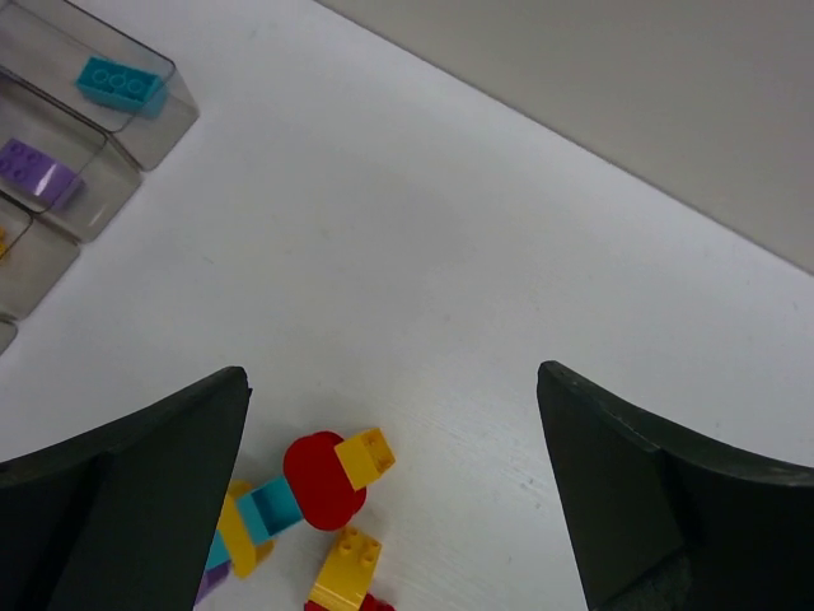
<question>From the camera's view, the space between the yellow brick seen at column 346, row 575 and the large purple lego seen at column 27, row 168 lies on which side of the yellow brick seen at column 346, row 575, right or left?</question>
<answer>Left</answer>
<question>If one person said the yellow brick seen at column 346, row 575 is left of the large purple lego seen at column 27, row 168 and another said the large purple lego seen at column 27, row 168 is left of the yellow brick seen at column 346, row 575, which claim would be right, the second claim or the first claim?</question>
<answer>The second claim</answer>
